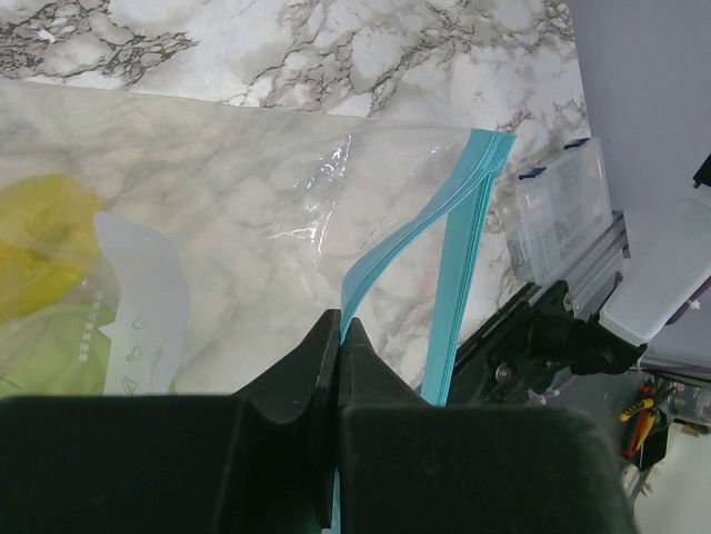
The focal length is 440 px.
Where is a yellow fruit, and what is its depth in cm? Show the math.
Position in the image: (48, 236)
Edges: (51, 175), (51, 303)
Apparent span = 303 - 175 = 128 px
True span ~ 8.1 cm
Depth = focal length * true span / apparent span = 440 * 8.1 / 128 = 27.8 cm
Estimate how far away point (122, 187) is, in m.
0.292
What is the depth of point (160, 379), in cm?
31.7
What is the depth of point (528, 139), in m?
0.575
